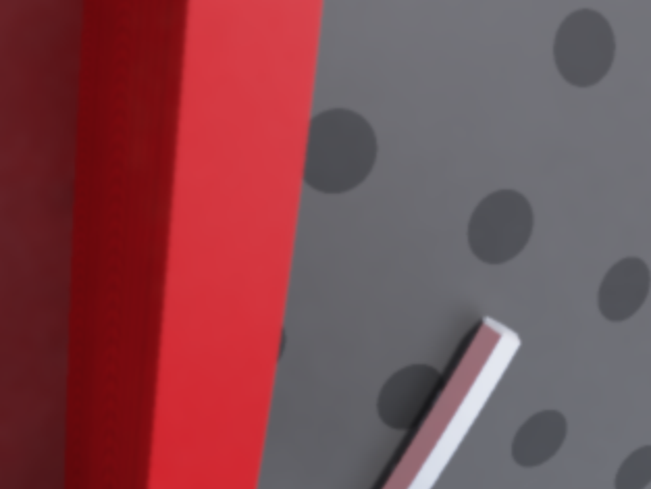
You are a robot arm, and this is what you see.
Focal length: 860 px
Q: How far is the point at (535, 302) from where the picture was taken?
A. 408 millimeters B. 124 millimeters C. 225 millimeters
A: B
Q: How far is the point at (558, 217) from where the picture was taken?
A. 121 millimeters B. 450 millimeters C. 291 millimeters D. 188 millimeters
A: A
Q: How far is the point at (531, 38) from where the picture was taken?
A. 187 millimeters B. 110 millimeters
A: B
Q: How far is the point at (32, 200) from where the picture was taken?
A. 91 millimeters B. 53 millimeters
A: A
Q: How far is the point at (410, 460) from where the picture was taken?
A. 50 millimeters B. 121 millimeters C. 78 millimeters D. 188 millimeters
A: B
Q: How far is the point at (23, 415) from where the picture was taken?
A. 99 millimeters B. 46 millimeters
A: A
